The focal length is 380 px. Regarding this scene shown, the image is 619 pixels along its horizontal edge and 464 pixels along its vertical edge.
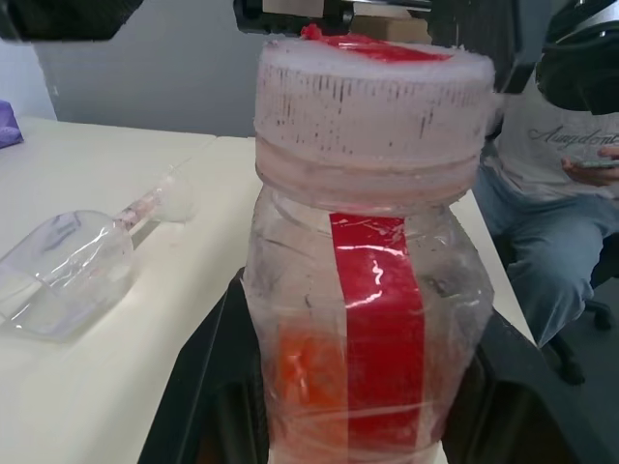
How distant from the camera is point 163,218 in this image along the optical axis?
0.377 meters

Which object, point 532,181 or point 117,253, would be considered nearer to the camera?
point 117,253

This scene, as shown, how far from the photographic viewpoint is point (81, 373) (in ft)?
0.763

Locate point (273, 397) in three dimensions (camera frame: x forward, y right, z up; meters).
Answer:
(0.064, -0.006, -0.028)

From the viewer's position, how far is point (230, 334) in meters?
0.063

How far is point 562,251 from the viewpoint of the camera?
82.9 cm

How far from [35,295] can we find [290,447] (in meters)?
0.275

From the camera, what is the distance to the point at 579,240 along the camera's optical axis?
2.778 ft

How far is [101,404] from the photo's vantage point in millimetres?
217

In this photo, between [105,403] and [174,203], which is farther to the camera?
[174,203]

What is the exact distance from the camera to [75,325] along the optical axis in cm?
24.7

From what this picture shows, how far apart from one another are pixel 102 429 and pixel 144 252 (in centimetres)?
16.6

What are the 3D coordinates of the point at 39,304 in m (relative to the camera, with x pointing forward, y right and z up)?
(0.259, -0.187, -0.048)

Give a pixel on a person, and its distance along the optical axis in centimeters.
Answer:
(547, 185), 94.7 centimeters

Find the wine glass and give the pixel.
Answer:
[63, 271]

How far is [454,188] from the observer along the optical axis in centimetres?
6.0

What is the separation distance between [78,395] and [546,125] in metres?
1.051

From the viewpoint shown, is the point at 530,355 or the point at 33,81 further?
the point at 33,81

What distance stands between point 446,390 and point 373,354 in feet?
0.050
